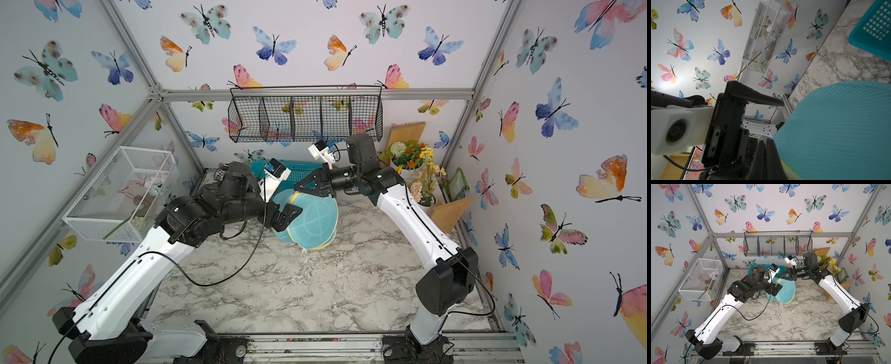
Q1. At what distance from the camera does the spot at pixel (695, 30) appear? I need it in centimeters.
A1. roughly 50.5 centimetres

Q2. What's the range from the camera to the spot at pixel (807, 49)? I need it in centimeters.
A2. roughly 66.7 centimetres

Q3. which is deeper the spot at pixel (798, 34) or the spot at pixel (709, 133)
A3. the spot at pixel (798, 34)

